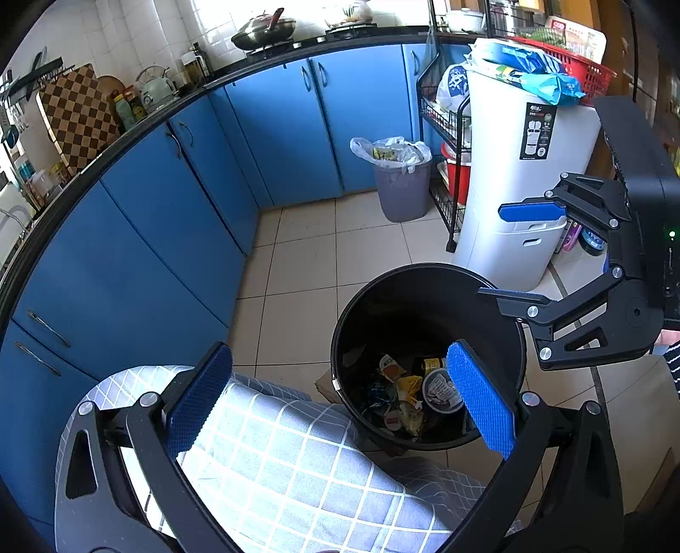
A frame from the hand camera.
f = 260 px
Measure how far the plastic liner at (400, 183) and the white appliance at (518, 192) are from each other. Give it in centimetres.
They're about 55.2 cm apart.

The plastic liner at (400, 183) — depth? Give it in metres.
Maybe 0.977 m.

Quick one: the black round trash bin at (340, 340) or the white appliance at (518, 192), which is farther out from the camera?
The more distant is the white appliance.

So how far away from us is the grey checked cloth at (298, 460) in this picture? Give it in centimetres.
Estimated at 15.2 cm.

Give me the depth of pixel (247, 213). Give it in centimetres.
About 117.8 cm.

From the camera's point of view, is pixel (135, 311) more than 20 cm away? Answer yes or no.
yes

